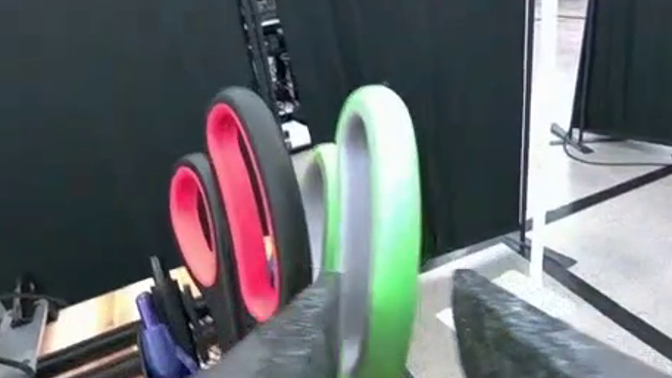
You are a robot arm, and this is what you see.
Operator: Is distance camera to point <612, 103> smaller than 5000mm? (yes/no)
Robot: Yes
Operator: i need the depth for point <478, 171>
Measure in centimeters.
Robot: 162.0cm
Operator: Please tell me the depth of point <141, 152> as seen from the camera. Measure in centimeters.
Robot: 121.2cm
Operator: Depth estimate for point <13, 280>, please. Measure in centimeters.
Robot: 120.7cm
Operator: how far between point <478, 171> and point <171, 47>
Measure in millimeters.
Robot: 1036mm
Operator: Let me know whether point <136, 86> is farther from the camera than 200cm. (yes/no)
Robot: No
